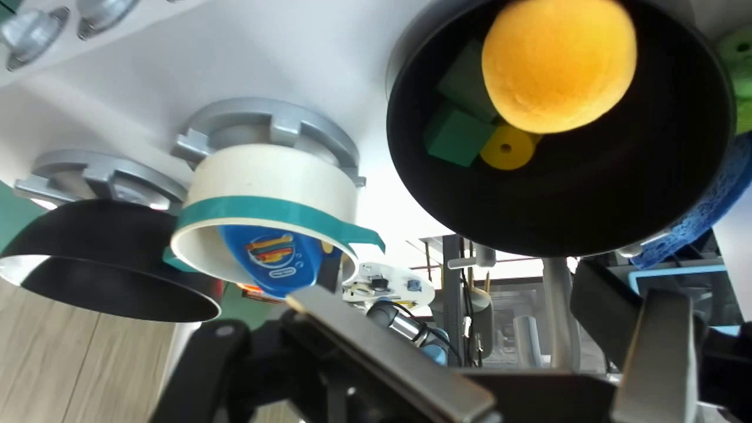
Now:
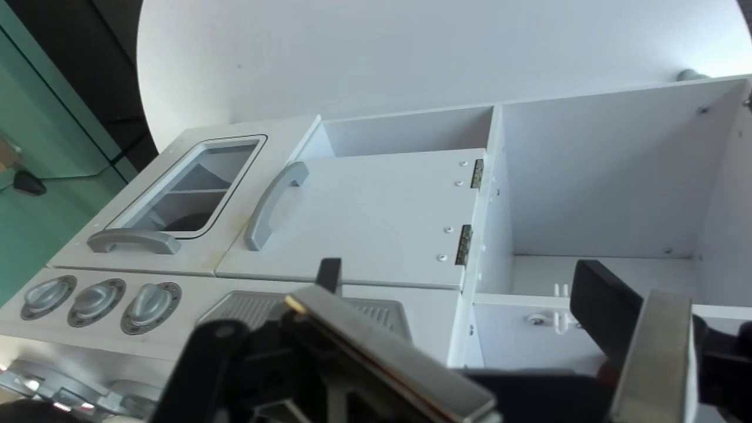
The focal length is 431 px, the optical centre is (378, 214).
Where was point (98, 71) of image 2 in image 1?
out of view
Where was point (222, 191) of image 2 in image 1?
out of view
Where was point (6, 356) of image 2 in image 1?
[21, 157]
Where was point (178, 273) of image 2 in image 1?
out of view
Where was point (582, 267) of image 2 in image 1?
on the gripper
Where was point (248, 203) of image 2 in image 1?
out of view
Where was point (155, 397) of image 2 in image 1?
[260, 110]
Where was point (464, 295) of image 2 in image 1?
out of view
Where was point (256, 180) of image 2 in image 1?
out of view
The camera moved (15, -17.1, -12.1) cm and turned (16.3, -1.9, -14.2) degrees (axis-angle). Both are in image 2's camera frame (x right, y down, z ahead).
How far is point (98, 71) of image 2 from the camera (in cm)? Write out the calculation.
Match in image 1: out of view, so can't triangulate
Depth by eye ≈ 179.0 cm
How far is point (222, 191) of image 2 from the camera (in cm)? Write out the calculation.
Match in image 1: out of view, so can't triangulate
Depth by eye ≈ 54.9 cm
